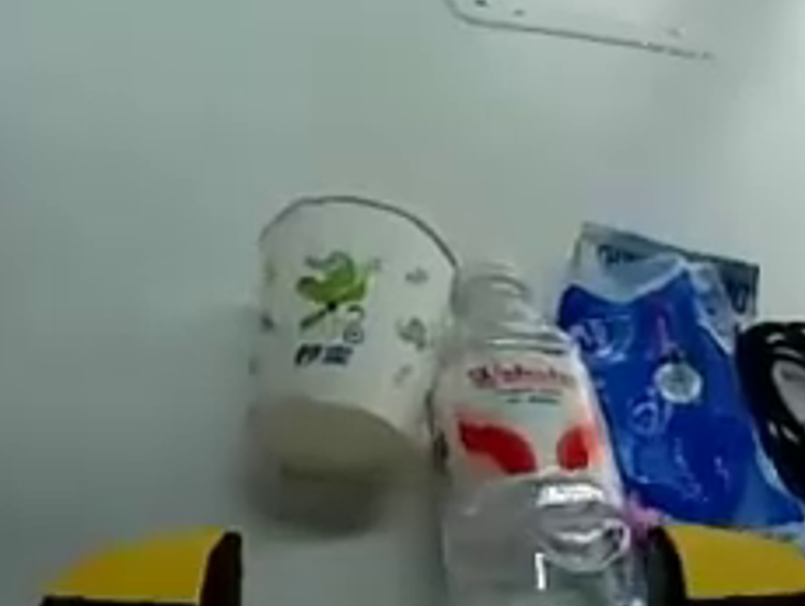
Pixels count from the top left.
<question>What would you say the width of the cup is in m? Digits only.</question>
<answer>0.057</answer>
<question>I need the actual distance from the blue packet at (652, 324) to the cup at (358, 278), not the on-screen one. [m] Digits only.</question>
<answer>0.138</answer>
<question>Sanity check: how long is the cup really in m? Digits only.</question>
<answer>0.093</answer>
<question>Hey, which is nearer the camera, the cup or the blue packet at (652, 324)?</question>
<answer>cup</answer>
